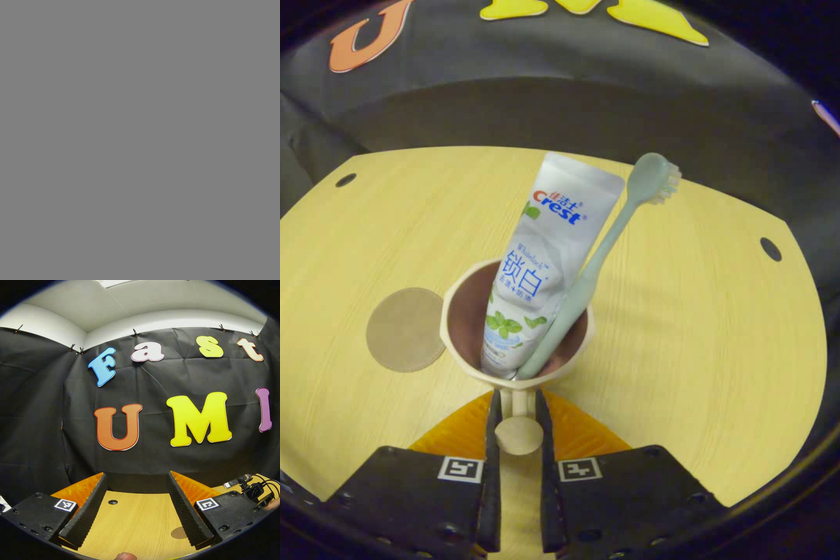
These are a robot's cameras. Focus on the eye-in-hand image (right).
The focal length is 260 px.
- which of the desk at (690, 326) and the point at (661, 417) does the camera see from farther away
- the desk at (690, 326)
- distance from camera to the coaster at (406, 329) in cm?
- 19.5 cm
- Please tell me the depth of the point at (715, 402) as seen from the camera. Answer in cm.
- 17.6 cm
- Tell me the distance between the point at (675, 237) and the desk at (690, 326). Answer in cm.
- 13.6 cm
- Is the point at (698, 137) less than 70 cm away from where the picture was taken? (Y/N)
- Y
